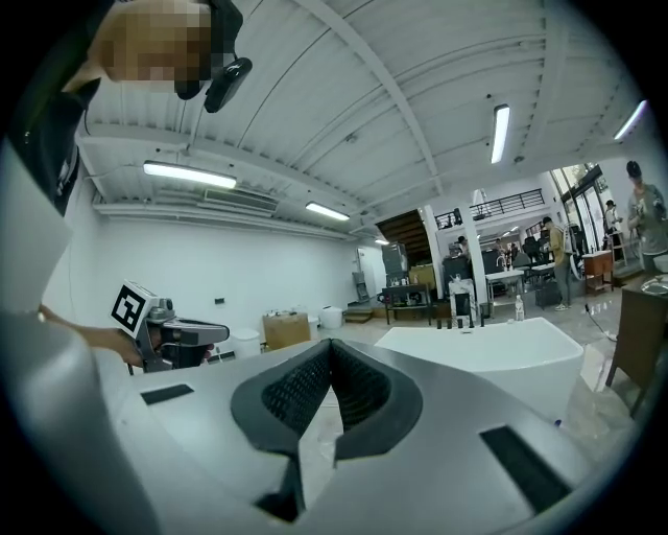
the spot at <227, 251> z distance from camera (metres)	2.83
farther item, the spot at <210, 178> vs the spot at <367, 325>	spot at <367, 325>
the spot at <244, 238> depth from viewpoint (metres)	3.13
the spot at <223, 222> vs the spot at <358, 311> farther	spot at <358, 311>
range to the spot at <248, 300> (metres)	2.97
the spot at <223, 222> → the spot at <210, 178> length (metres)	1.45
